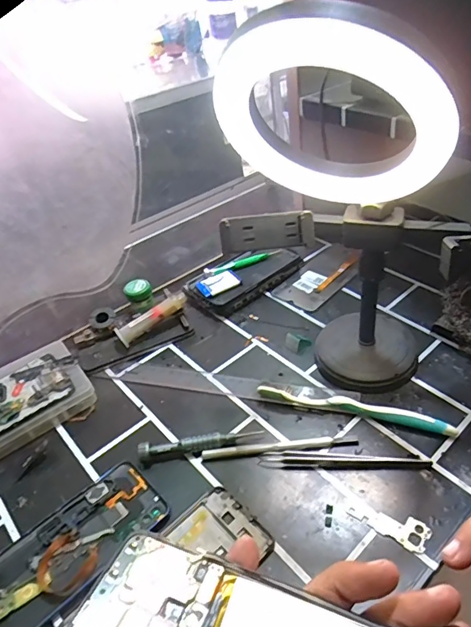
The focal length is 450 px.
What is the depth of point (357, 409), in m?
0.423
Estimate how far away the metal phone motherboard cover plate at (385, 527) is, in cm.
35.0
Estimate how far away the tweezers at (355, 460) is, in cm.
39.4
